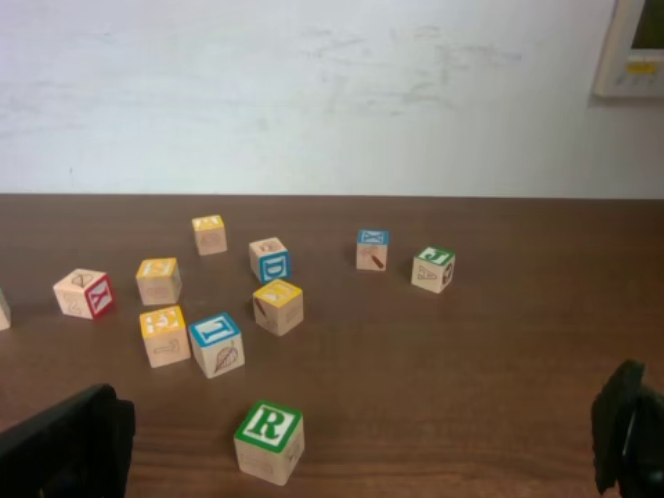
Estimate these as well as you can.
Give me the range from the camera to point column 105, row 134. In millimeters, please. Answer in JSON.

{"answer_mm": 588}

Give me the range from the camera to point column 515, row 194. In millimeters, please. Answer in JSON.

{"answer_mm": 625}

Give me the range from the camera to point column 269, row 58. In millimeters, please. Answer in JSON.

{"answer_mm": 540}

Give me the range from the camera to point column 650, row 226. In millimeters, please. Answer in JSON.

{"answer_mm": 551}

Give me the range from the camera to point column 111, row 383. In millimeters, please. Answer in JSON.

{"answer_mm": 326}

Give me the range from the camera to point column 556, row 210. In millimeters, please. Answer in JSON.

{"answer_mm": 586}

